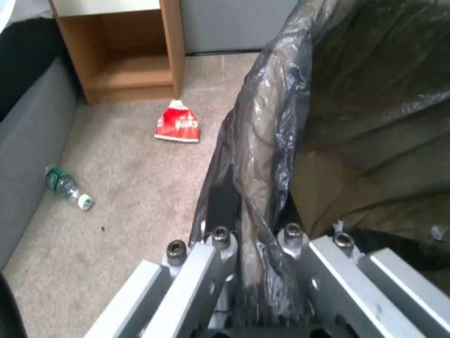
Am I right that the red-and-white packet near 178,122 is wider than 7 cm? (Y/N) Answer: Y
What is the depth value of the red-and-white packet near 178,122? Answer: 33.4 in
